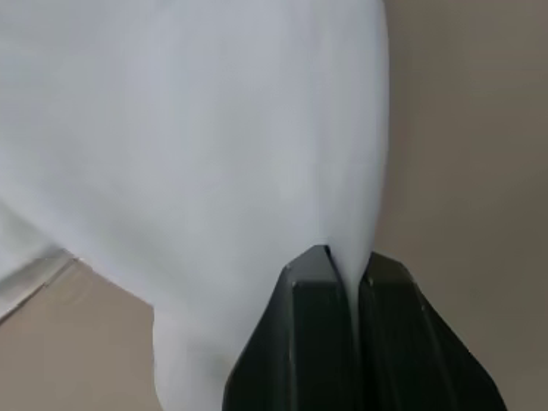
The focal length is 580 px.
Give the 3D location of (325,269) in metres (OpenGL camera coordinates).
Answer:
(0.007, -0.009, -0.080)

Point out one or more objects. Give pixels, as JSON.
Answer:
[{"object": "cloth", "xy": [178, 104]}]

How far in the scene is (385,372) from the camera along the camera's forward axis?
64 millimetres

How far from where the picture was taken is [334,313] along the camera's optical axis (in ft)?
0.231

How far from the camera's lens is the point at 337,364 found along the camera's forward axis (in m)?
0.064

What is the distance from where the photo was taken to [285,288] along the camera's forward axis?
0.252 feet

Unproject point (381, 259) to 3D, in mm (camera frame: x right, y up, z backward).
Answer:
(15, -8, -81)

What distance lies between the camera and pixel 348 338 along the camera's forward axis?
67 mm

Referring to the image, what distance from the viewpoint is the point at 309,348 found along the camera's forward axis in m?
0.066

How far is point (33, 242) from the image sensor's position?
0.176m

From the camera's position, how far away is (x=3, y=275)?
178mm
